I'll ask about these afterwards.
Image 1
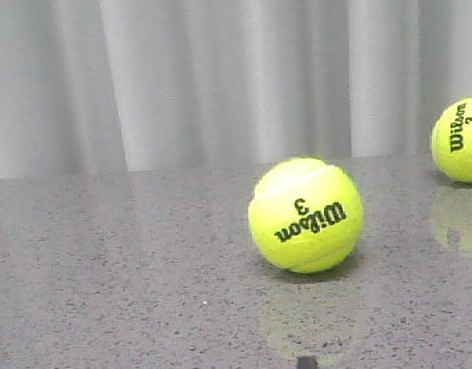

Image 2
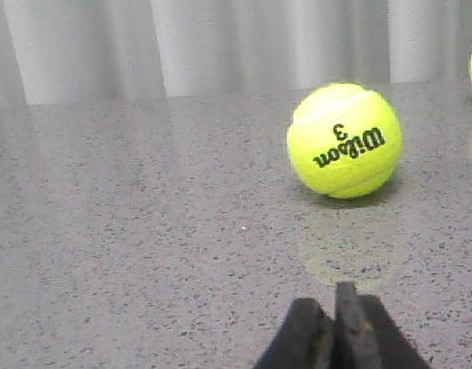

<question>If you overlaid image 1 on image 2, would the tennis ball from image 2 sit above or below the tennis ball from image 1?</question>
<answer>above</answer>
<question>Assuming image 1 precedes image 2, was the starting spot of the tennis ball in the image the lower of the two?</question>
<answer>yes</answer>
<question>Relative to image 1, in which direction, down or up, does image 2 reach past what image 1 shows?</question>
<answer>down</answer>
